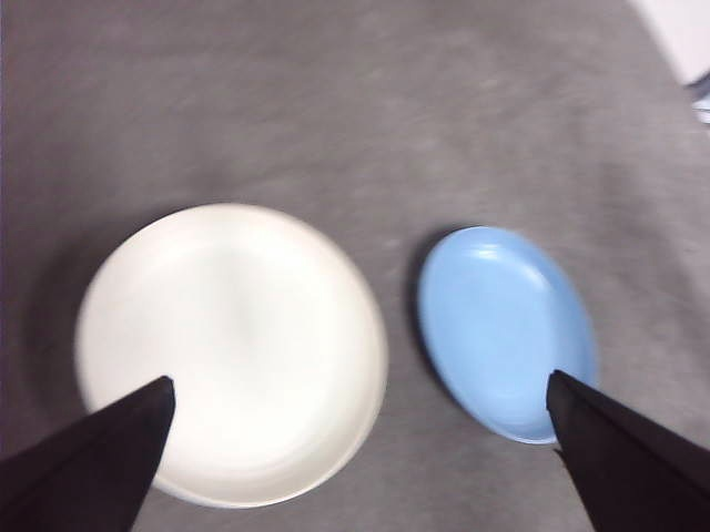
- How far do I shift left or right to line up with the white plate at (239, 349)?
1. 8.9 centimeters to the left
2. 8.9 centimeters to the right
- 1
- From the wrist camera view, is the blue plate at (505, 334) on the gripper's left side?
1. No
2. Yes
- 1
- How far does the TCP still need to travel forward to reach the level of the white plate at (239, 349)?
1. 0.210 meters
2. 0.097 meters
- 1
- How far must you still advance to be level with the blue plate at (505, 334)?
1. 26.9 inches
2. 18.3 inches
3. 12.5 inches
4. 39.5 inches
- 3
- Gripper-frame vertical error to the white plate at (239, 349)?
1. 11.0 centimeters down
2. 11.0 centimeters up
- 1
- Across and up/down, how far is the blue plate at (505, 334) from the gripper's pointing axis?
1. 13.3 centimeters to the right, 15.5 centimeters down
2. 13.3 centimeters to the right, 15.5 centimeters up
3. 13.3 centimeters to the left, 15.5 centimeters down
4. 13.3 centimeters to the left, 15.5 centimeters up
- 1
